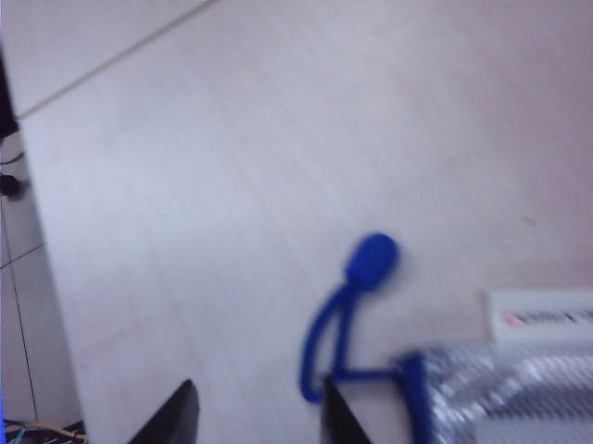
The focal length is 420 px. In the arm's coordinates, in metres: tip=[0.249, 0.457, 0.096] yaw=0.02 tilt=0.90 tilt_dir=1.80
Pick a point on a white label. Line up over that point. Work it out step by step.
White label: pixel (523, 314)
Going straight down, the gripper lands at: (315, 378)
Offset right in the picture: about 0.067 m
Offset up in the picture: about 0.022 m
Picture right, in the arm's axes = (cos(yaw), sin(yaw)) = (cos(0.02), sin(0.02)) = (1.000, 0.020)
Picture up, in the arm's axes = (-sin(yaw), cos(yaw)) = (-0.020, 1.000)
Move = offset right * picture right + offset up * picture up = 0.067 * (1.000, 0.020) + 0.022 * (-0.020, 1.000) = (0.067, 0.023) m
Target = tip + move = (0.249, 0.457) + (0.067, 0.023) = (0.316, 0.480) m
Length of the move = sqrt(0.067^2 + 0.023^2) = 0.071 m
Lined up to begin with (within 0.02 m)? 0.071 >= 0.02, so no
